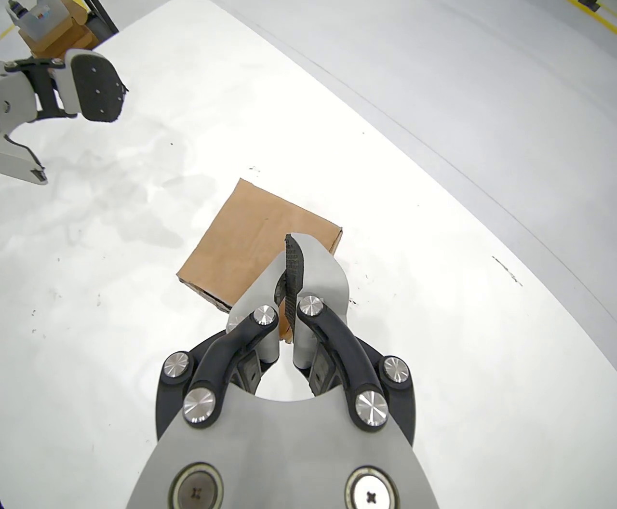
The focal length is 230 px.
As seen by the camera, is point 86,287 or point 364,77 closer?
point 86,287

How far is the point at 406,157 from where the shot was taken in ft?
0.81

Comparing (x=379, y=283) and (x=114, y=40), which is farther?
(x=114, y=40)

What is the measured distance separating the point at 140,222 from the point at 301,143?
20.4cm

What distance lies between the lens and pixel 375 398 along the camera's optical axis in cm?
5.8

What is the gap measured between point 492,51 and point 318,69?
3.255 feet

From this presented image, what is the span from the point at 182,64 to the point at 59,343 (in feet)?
1.27

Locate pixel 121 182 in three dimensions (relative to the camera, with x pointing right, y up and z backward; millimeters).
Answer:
(-205, 84, -281)

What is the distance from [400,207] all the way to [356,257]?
2.80 inches

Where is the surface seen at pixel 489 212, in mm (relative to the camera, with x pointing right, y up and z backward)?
(833, 162, -904)

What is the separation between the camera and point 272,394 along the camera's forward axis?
0.21 m

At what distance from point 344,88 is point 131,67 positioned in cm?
112.0

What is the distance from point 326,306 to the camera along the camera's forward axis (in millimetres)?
87

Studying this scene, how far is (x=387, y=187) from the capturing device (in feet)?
0.79

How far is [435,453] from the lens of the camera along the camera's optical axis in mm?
179

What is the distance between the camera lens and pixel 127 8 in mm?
1442

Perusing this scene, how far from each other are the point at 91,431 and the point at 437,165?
1.27m

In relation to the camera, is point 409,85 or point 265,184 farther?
point 409,85

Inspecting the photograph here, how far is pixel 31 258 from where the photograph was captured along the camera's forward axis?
0.890 ft

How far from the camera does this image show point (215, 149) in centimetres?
27.7

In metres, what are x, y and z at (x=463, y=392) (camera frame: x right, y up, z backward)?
(0.150, -0.121, -0.187)

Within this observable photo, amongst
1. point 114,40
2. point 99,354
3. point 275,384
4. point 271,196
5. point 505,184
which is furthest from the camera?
point 505,184

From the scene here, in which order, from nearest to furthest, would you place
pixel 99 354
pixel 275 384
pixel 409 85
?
pixel 275 384 < pixel 99 354 < pixel 409 85
